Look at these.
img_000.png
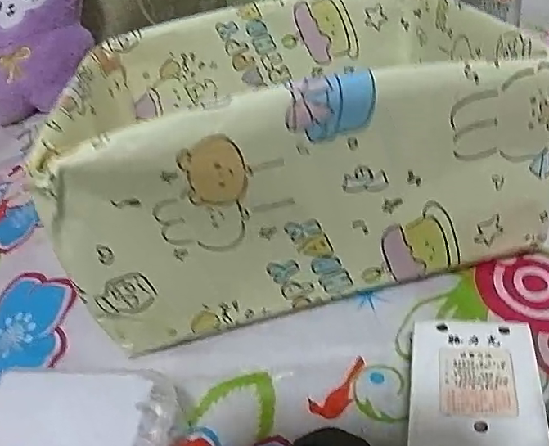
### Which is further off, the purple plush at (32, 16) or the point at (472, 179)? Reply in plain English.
Comparing how far the purple plush at (32, 16) and the point at (472, 179) are from the camera, the farther is the purple plush at (32, 16).

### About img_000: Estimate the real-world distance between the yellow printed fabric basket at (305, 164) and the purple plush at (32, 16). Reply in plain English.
The 3D distance between the yellow printed fabric basket at (305, 164) and the purple plush at (32, 16) comes to 46.1 cm.

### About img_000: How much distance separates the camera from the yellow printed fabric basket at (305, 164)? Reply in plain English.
From the lens, the yellow printed fabric basket at (305, 164) is about 16.2 cm away.

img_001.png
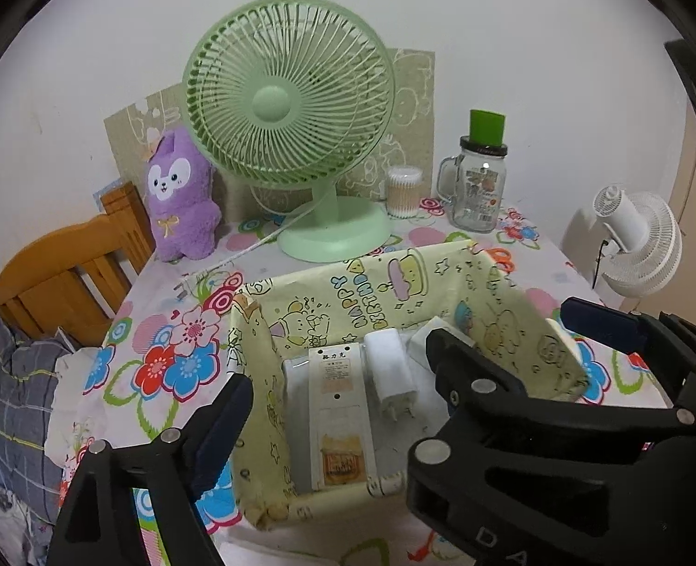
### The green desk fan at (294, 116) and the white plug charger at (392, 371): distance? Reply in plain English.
Straight-line distance, the green desk fan at (294, 116) to the white plug charger at (392, 371): 22.8 cm.

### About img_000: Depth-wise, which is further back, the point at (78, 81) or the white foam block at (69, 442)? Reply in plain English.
As for the point at (78, 81) and the white foam block at (69, 442), the farther away is the point at (78, 81).

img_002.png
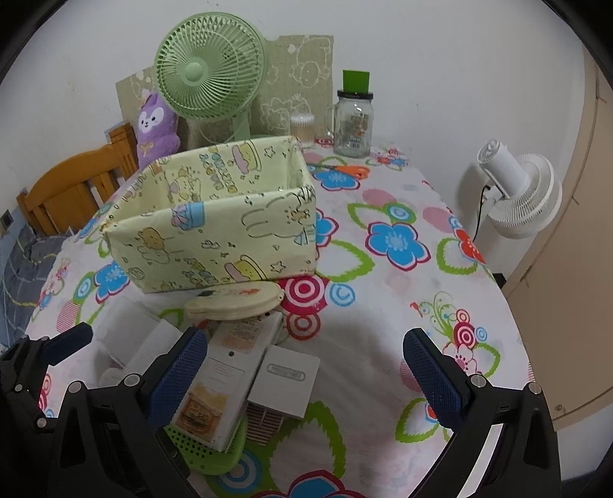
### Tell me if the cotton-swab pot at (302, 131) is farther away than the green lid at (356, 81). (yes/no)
Yes.

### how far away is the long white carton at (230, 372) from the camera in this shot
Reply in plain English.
The photo places the long white carton at (230, 372) at a depth of 14.7 cm.

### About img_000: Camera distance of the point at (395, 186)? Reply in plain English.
The distance from the camera to the point at (395, 186) is 17.4 cm.

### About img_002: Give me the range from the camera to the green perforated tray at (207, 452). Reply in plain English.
The depth of the green perforated tray at (207, 452) is 11.7 cm.

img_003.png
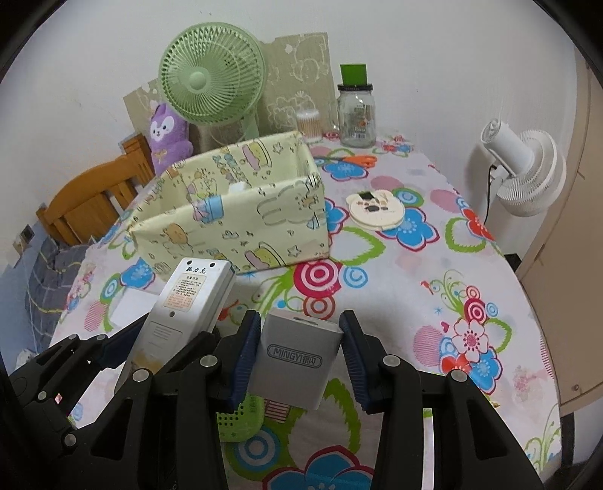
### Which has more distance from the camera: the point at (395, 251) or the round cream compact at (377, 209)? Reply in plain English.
Of the round cream compact at (377, 209) and the point at (395, 251), the more remote from the camera is the round cream compact at (377, 209).

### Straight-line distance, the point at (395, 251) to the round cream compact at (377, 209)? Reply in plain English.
The distance separating the point at (395, 251) and the round cream compact at (377, 209) is roughly 6.7 cm.

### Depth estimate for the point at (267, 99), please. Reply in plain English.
The camera depth at the point at (267, 99) is 49.3 cm.

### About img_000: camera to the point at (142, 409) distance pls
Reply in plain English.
The z-distance from the camera to the point at (142, 409) is 15.2 cm.

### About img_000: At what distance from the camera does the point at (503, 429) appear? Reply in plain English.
The depth of the point at (503, 429) is 12.7 cm.

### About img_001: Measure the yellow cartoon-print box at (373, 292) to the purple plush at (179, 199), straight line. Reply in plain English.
The distance separating the yellow cartoon-print box at (373, 292) and the purple plush at (179, 199) is roughly 34.0 cm.

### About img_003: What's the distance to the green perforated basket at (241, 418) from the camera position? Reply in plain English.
From the lens, the green perforated basket at (241, 418) is about 14.3 cm away.

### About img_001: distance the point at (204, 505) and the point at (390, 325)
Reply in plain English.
The distance of the point at (204, 505) from the point at (390, 325) is about 22.7 cm.

